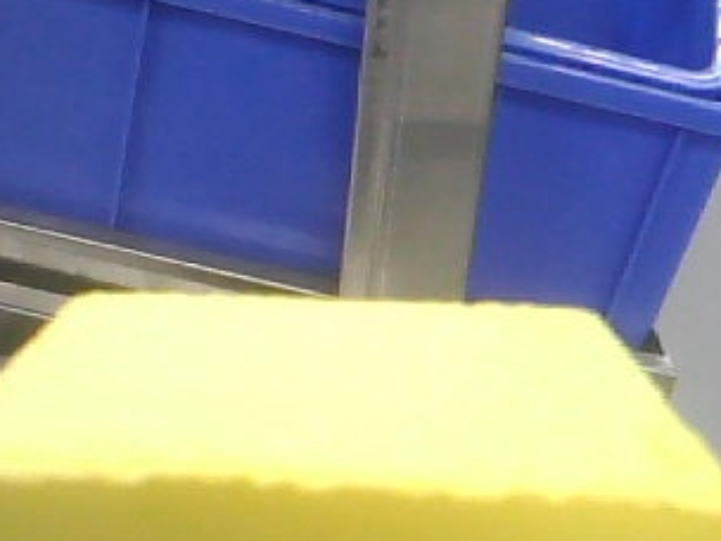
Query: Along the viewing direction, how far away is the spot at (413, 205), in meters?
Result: Somewhere near 0.577 meters.
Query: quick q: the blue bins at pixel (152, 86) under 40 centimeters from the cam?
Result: no
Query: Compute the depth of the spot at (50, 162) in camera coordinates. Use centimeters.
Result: 65.3 centimeters, roughly.
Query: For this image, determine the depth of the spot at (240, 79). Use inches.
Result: Close to 24.8 inches.
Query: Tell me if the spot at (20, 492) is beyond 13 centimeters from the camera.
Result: no
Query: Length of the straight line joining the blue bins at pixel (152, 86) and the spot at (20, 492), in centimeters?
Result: Approximately 58.0 centimeters.
